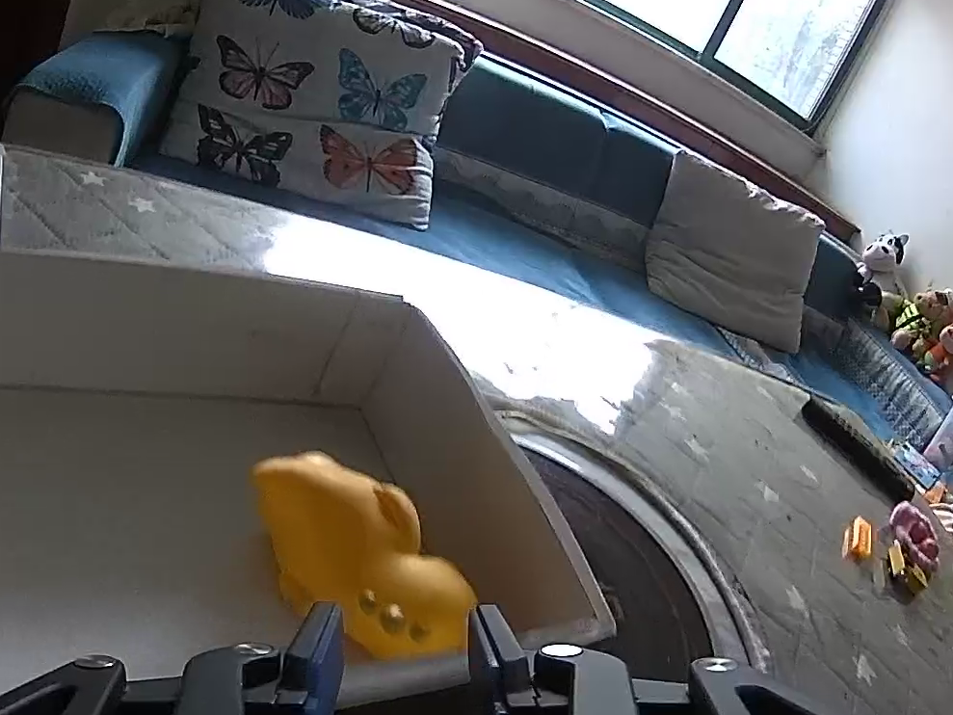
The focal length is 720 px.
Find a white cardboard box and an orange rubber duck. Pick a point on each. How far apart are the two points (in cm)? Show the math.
White cardboard box: pixel (92, 308), depth ≈ 27.4 cm
Orange rubber duck: pixel (362, 549), depth ≈ 24.3 cm
Gap in the image plane ≈ 14.8 cm
Depth gap = 27.4 − 24.3 = 3.1 cm
Straight-line distance = √(gap in the image plane² + depth gap²) = √(14.8² + 3.1²) = 15.1 cm
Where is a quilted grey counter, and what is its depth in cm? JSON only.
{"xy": [739, 444], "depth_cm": 54.8}
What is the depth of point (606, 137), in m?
1.808
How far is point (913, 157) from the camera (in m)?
2.088
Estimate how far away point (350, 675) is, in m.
0.173
